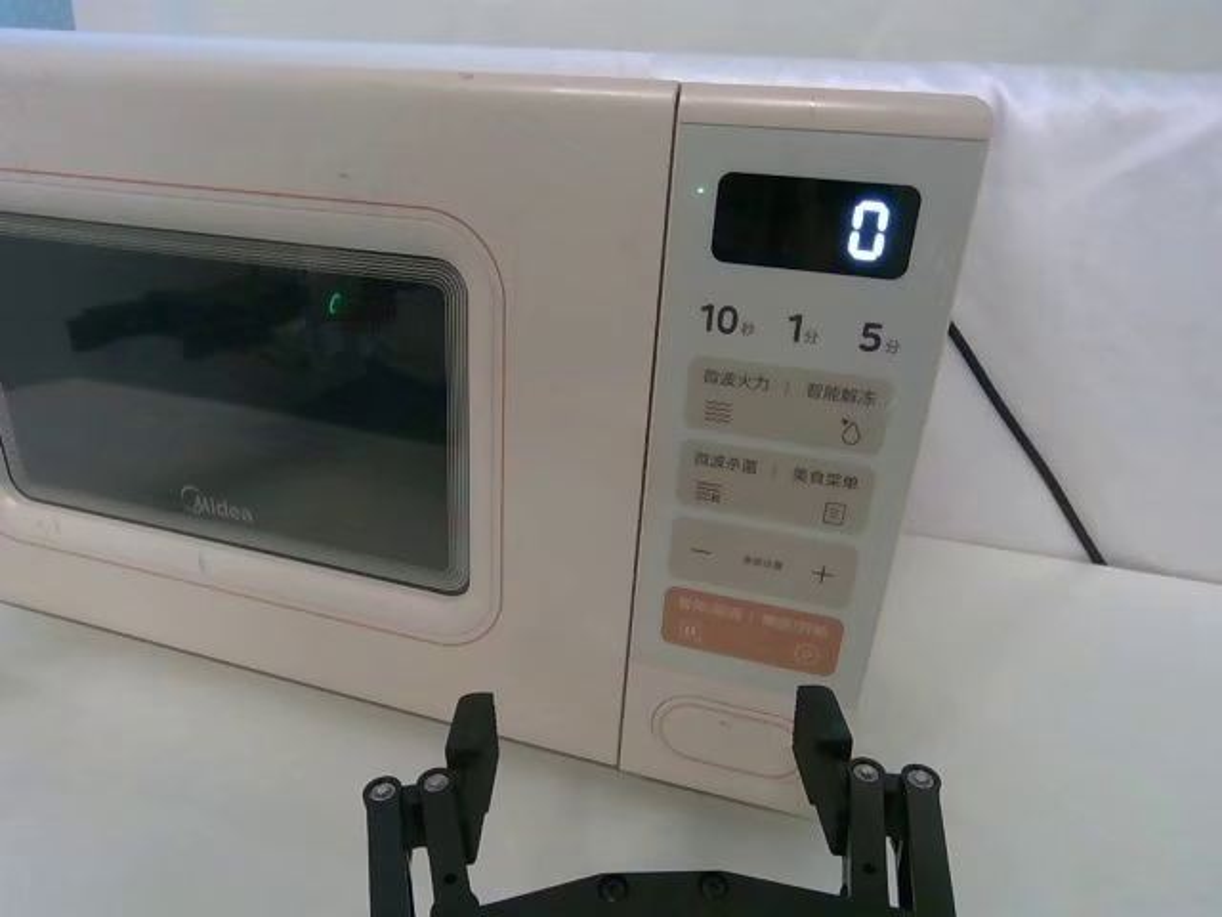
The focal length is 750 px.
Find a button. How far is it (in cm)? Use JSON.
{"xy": [730, 728], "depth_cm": 26.8}
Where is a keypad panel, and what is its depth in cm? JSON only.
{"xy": [797, 409], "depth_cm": 22.0}
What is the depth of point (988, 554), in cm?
51.4
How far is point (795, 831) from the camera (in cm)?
28.3
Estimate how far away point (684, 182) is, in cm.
20.7
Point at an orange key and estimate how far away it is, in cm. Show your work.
Position in the image: (751, 631)
Edges: (665, 613), (839, 649)
Size in pixels = √((839 - 665)² + (649 - 613)²) = 178 px
Actual size ≈ 5.8 cm
Distance from the camera = focal length · actual size / size in pixels = 750 · 5.8 / 178 = 24.4 cm
